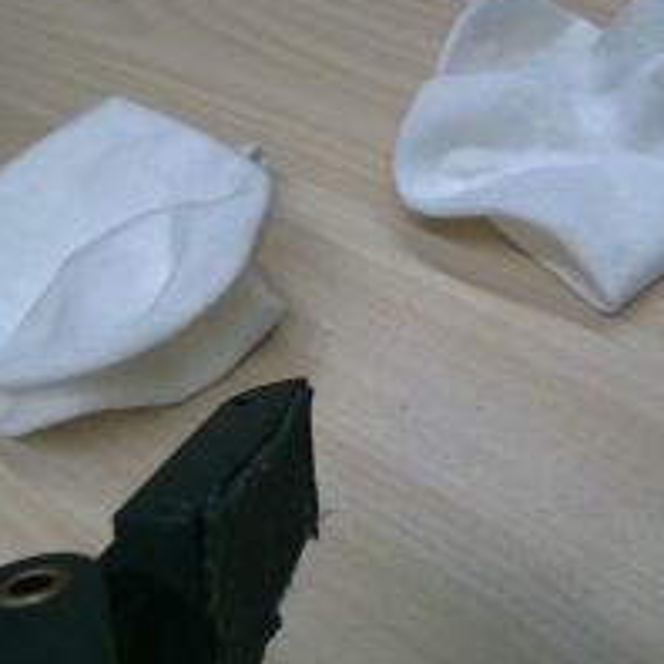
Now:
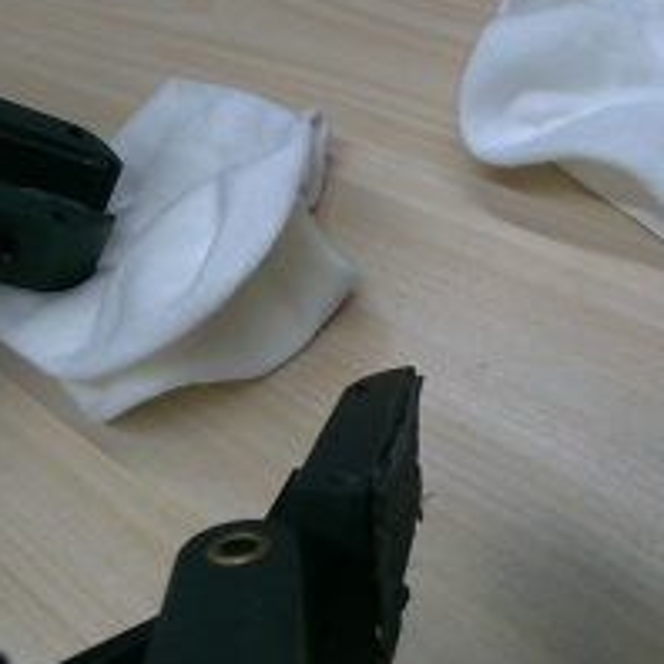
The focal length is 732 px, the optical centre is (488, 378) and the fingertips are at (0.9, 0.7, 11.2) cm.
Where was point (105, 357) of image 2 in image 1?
[37, 367]
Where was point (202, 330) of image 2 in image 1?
[149, 354]
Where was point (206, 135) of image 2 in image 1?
[154, 163]
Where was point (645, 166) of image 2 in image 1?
[566, 226]
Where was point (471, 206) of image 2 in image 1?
[400, 250]
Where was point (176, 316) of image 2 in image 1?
[128, 339]
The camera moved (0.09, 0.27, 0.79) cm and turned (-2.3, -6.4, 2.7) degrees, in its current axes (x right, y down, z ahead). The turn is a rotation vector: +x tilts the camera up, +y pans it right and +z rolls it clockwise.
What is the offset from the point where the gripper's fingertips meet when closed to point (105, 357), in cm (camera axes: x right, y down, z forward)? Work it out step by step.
In image 1: (37, 367)
Lens distortion: too large to triangulate
Depth by eye ≈ 14.1 cm
Right of the camera = (x − centre x) × depth / focal length = (105 − 488) × 14.1 / 732 = -7.4 cm
Down from the camera = (y − centre y) × depth / focal length = (357 − 378) × 14.1 / 732 = -0.4 cm
Offset = (right, down, depth) − fingertips = (-7.4, -0.4, 14.1) − (0.9, 0.7, 11.2) = (-8.3, -1.1, 2.9) cm
Is that point where the fingertips would close? no
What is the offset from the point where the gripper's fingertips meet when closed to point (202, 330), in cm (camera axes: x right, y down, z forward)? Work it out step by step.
In image 1: (149, 354)
Lens distortion: too large to triangulate
Depth by eye ≈ 14.4 cm
Right of the camera = (x − centre x) × depth / focal length = (202 − 488) × 14.4 / 732 = -5.6 cm
Down from the camera = (y − centre y) × depth / focal length = (330 − 378) × 14.4 / 732 = -0.9 cm
Offset = (right, down, depth) − fingertips = (-5.6, -0.9, 14.4) − (0.9, 0.7, 11.2) = (-6.5, -1.6, 3.2) cm
Is that point where the fingertips would close? no
